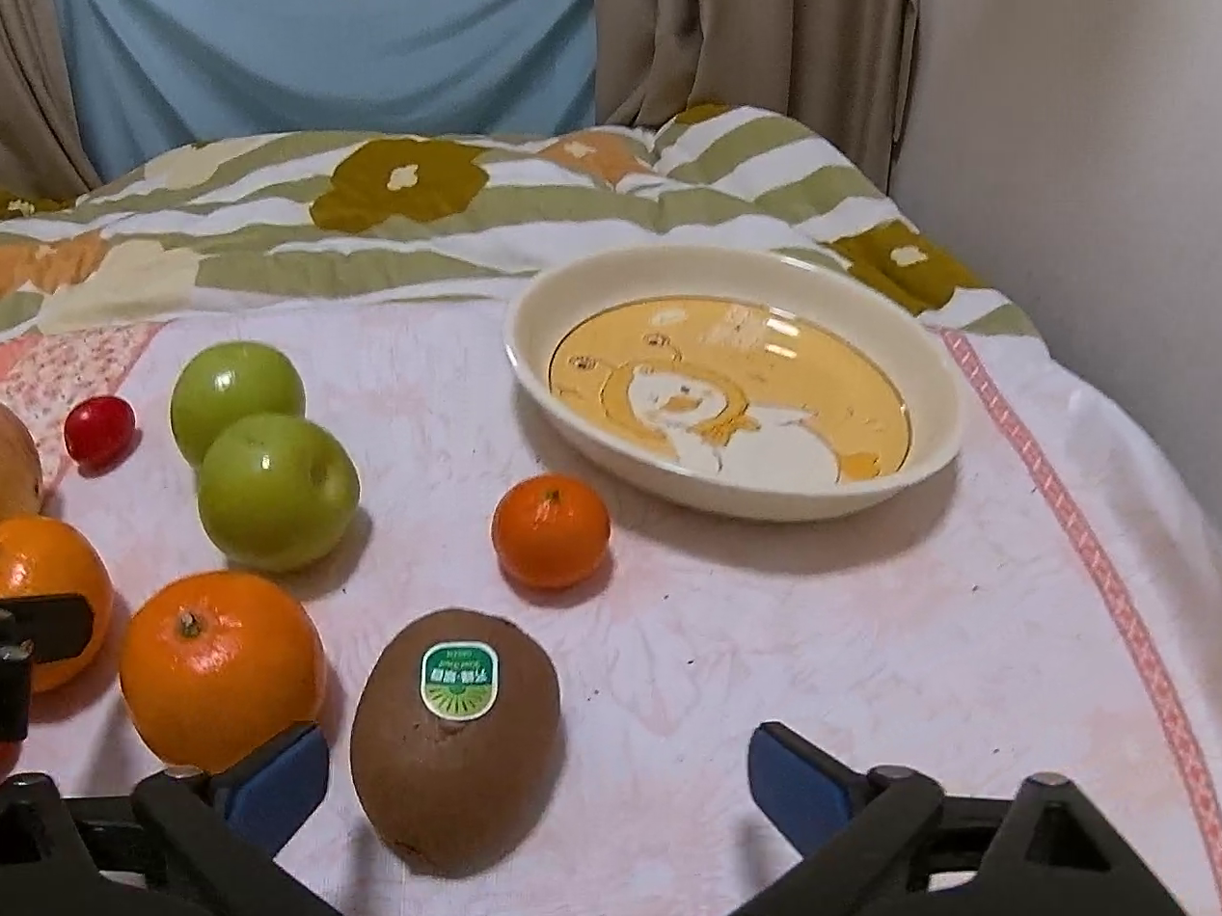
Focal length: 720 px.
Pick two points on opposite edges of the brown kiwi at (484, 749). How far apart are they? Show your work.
True size ≈ 5.1 cm
Endpoints: (353, 721), (555, 765)
Apparent size = √((555 − 353)² + (765 − 721)²) = 207 px
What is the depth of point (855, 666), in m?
0.212
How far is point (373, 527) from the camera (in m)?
0.255
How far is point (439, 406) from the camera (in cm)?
30.4
